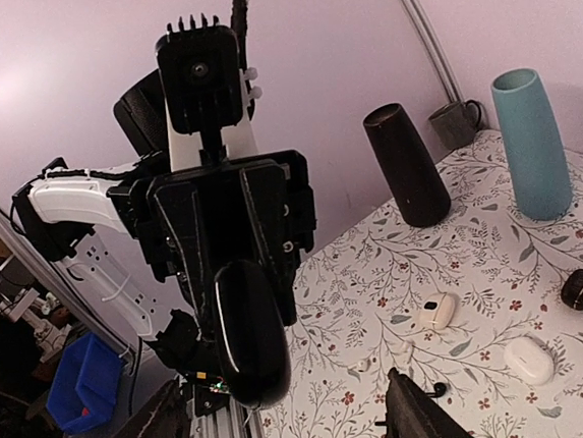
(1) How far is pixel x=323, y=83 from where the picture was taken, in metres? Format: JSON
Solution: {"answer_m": 0.679}
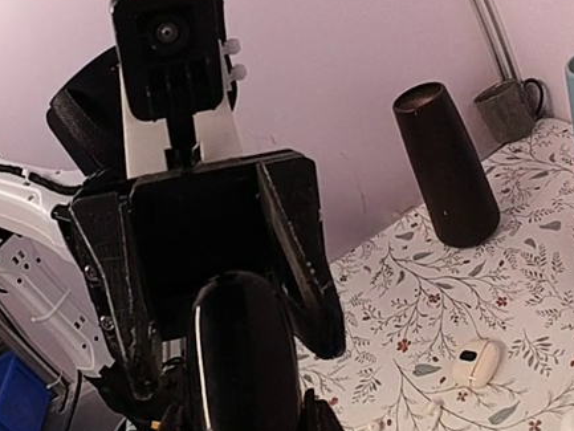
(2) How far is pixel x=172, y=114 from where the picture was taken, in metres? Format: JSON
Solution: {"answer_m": 0.154}
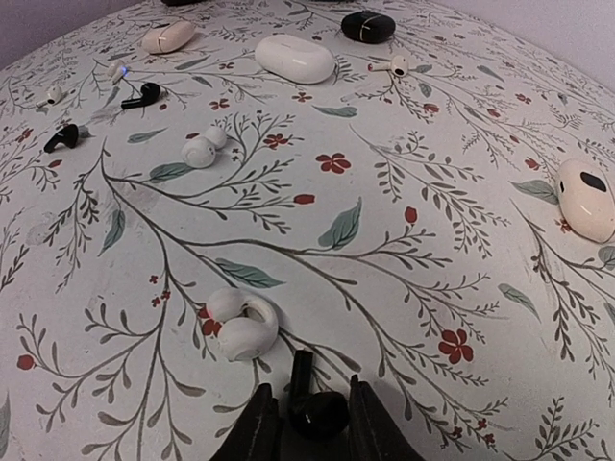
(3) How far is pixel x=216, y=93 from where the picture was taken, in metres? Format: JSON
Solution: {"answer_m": 0.210}
